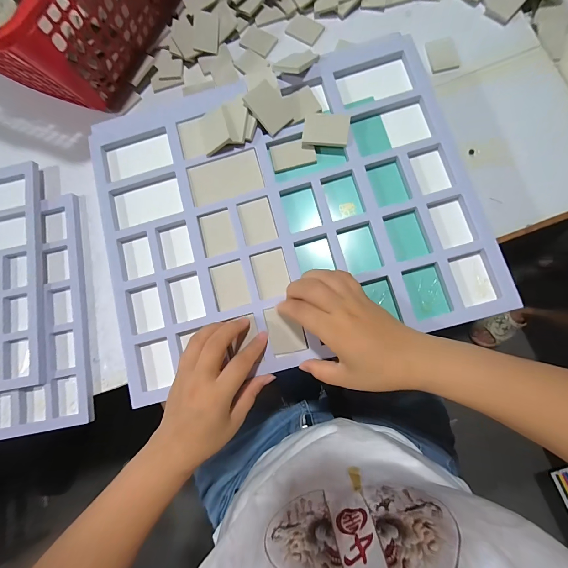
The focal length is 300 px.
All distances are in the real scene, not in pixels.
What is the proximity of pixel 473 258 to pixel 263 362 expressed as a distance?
258mm

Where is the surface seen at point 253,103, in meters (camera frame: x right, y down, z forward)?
(-0.037, -0.215, 0.354)

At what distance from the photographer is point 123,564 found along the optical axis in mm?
263

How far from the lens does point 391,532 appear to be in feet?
0.619

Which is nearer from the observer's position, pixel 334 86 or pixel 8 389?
pixel 334 86

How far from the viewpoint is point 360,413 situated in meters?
0.443

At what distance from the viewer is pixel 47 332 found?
0.443 metres

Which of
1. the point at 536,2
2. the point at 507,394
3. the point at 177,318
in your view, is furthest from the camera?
the point at 536,2

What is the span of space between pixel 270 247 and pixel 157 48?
16.95 inches

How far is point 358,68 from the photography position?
0.375 meters

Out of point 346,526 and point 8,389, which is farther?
point 8,389

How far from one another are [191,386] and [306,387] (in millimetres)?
307

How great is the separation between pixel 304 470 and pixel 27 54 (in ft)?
1.881

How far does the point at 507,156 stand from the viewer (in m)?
0.425

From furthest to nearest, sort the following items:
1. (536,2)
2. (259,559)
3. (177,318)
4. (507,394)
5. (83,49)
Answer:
(536,2), (83,49), (177,318), (507,394), (259,559)

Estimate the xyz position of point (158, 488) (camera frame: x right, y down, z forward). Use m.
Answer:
(-0.117, 0.190, 0.275)

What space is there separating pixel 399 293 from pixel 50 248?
1.702 feet

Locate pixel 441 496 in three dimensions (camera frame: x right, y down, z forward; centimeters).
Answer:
(11.8, 15.8, 22.1)

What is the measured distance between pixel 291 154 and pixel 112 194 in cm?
23.4

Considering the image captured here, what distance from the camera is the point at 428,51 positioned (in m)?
0.462

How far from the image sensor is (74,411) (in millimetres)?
428

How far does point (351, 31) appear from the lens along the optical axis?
48.6cm
